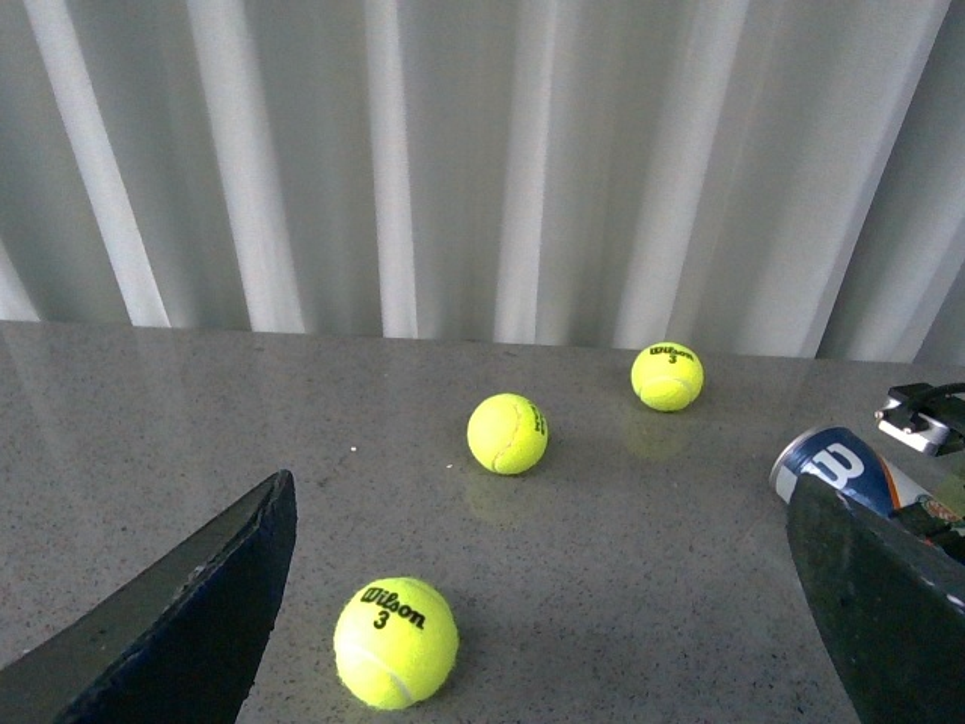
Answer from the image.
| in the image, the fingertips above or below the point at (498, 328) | below |
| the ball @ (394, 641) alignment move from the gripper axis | 54mm to the left; 208mm down |
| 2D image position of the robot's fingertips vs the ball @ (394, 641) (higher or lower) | higher |
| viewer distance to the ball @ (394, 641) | 311mm |
